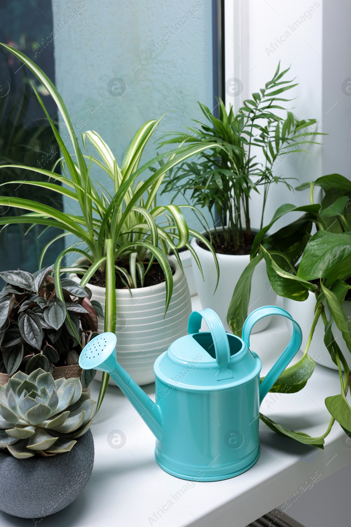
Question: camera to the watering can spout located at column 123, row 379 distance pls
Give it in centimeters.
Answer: 79.2 centimeters

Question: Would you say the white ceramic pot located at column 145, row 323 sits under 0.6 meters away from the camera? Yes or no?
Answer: no

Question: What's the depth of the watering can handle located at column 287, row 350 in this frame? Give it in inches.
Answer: 33.8 inches

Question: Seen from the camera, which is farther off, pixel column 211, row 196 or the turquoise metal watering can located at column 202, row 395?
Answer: pixel column 211, row 196

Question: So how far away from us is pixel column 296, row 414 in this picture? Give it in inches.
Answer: 37.4 inches

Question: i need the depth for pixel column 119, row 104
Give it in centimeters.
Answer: 119.9 centimeters

